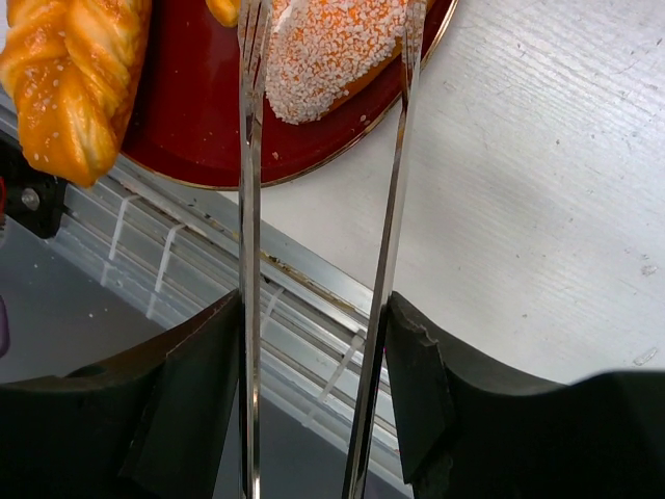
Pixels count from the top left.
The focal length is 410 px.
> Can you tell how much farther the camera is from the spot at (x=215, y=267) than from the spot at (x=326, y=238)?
0.048 m
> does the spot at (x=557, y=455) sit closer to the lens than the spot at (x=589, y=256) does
yes
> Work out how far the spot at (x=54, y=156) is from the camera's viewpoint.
0.255 m
